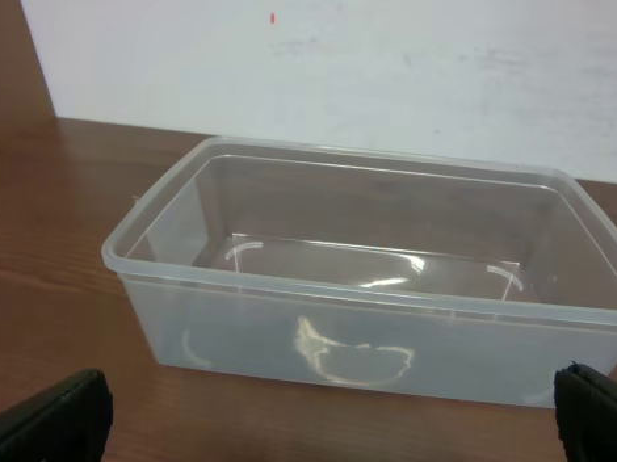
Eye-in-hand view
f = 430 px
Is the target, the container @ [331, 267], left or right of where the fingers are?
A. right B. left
B
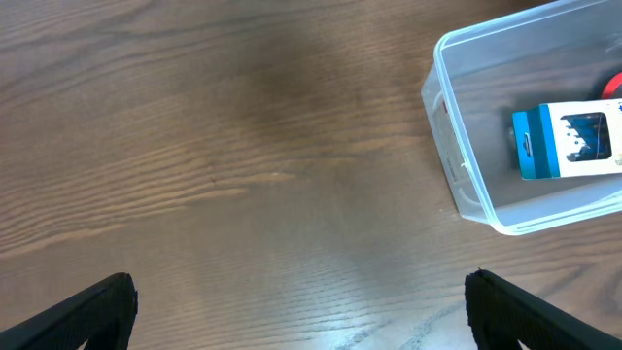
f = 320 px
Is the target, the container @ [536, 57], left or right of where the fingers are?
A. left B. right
B
